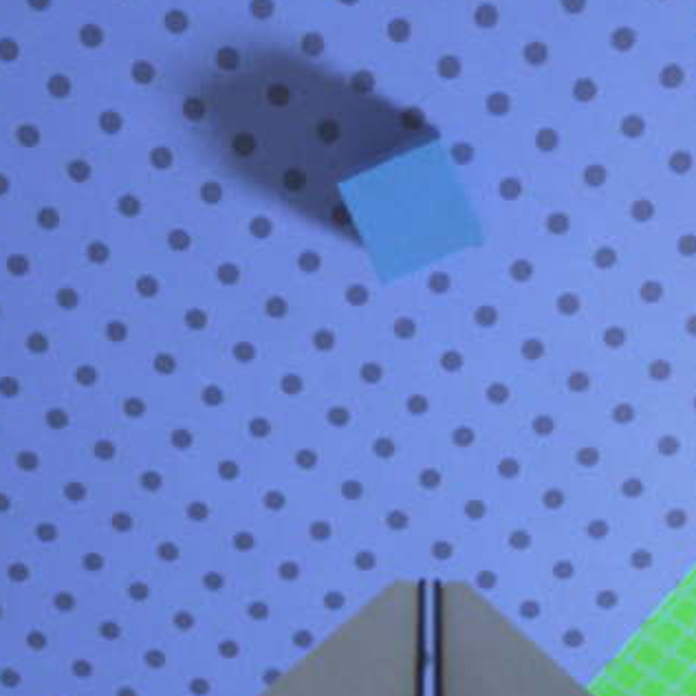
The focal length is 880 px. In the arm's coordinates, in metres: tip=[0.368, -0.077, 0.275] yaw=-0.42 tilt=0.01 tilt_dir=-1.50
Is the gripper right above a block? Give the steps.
Block: pixel (410, 208)
Spot straight below the gripper: (428, 235)
Gap right in the picture ≈ -0.008 m
Gap up in the picture ≈ 0.013 m
Picture right, in the arm's axes = (cos(yaw), sin(yaw)) = (cos(-0.42), sin(-0.42)) = (0.913, -0.408)
Picture up, in the arm's axes = (-sin(yaw), cos(yaw)) = (0.408, 0.913)
Move = gap right × picture right + gap up × picture up = -0.008 × (0.913, -0.408) + 0.013 × (0.408, 0.913) = (-0.002, 0.015) m
Goal = tip + move = (0.368, -0.077) + (-0.002, 0.015) = (0.366, -0.062) m
Distance to move = √((-0.002)² + 0.015²) = 0.015 m
Lined up (within 0.02 m)? 0.015 < 0.02, so yes
